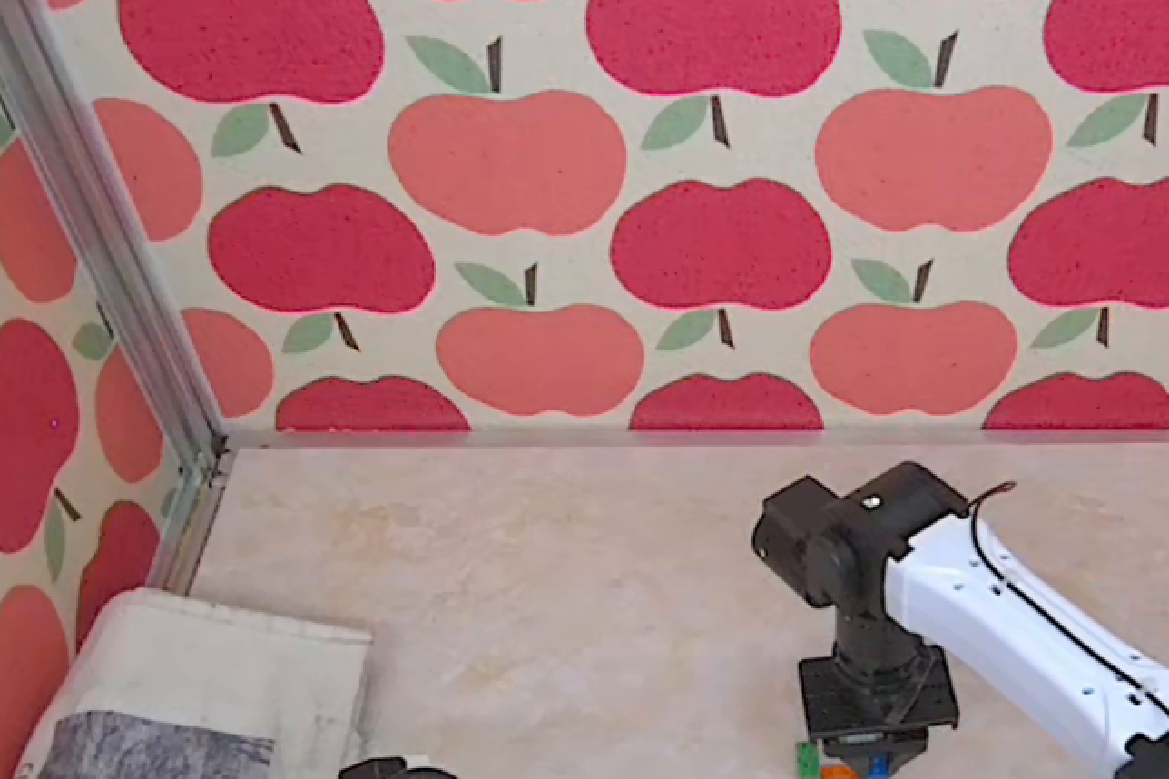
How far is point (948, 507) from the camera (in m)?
0.756
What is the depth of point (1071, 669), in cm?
67.2
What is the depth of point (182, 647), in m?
0.991
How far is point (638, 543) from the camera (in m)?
1.169
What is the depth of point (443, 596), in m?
1.131
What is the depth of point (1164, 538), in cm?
116.6
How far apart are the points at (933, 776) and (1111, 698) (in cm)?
37.5
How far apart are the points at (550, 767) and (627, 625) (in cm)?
14.9
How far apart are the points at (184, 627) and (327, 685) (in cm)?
11.4
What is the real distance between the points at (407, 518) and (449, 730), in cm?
23.6
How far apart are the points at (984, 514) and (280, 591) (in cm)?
61.8
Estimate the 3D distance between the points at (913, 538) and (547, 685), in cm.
42.9
